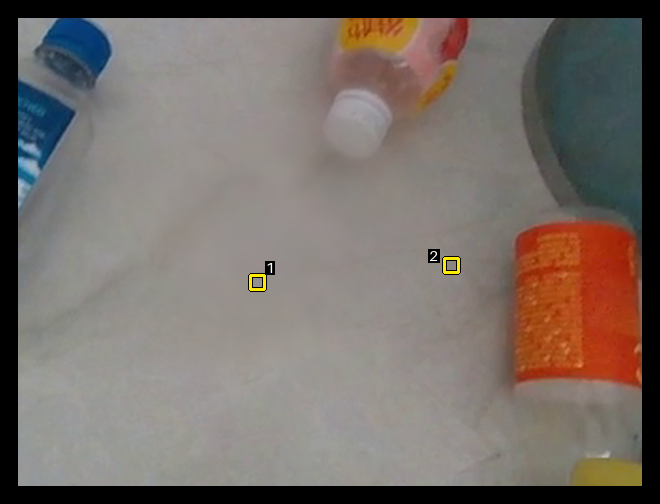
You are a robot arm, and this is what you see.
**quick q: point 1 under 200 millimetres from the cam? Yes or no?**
No

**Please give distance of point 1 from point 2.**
Approximately 107 millimetres

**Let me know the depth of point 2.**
Approximately 397 millimetres

